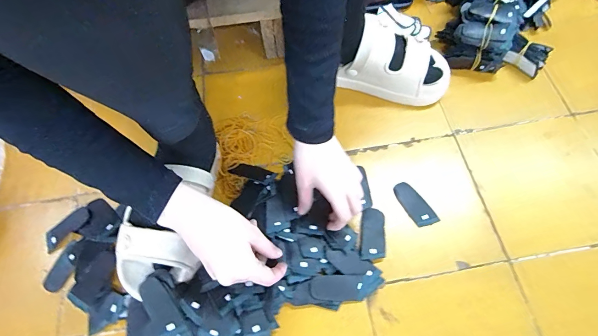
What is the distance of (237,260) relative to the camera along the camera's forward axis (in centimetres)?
34.0

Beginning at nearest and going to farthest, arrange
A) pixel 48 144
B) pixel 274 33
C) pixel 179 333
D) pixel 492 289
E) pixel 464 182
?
pixel 48 144 → pixel 179 333 → pixel 492 289 → pixel 464 182 → pixel 274 33

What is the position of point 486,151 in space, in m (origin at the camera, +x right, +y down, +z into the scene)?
(0.292, -0.025, 0.505)

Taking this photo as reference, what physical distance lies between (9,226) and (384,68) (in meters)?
0.61

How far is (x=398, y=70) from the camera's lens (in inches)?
19.77

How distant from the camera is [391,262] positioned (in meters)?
0.44

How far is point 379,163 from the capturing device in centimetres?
50.3

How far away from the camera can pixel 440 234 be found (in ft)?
1.48

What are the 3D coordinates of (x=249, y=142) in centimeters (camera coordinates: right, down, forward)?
(-7.8, -4.0, 51.3)

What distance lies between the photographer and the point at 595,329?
39.1cm

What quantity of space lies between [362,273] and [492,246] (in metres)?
0.18

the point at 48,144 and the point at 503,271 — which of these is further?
the point at 503,271

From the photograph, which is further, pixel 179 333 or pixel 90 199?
pixel 90 199

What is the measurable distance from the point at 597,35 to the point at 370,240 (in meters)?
0.62

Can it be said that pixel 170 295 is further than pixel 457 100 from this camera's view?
No

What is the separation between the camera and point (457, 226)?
0.46 m

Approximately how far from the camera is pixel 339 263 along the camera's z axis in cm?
42.9

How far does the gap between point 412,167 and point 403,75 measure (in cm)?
14.4

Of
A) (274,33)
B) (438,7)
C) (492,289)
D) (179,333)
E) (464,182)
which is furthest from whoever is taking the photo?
(438,7)

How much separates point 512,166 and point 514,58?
19.9cm

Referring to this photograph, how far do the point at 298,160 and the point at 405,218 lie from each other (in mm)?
183

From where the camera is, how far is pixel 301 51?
0.35 metres

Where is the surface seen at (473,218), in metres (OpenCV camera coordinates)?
(0.248, 0.071, 0.460)
